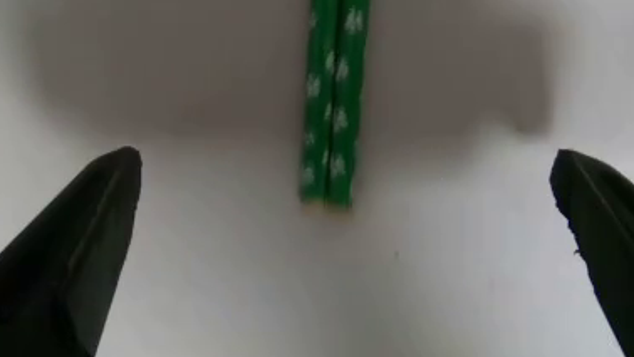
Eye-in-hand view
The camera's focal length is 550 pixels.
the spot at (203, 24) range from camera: 0.133 meters.
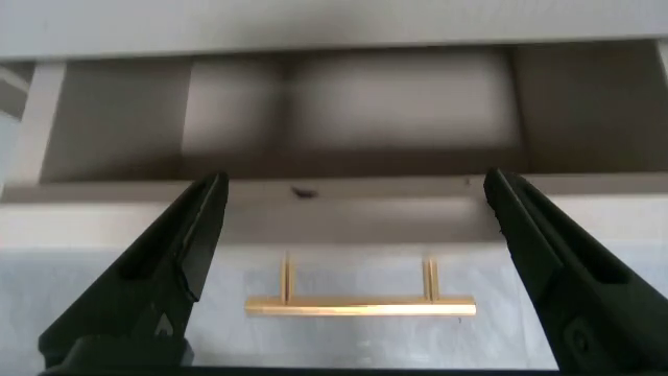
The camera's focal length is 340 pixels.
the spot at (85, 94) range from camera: 0.205 meters.
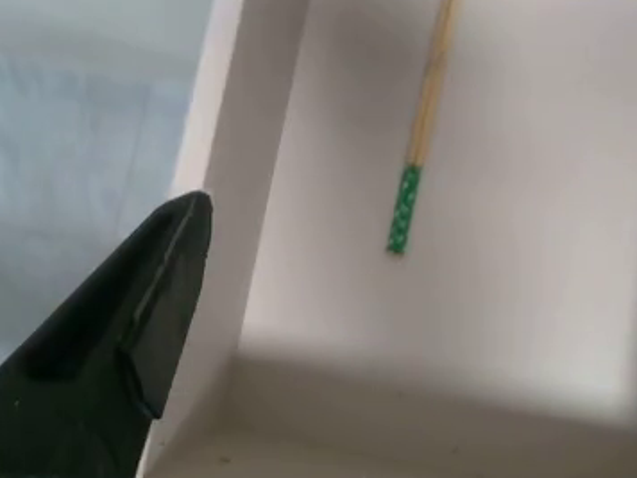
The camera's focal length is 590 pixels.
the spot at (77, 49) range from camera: 0.677 meters.
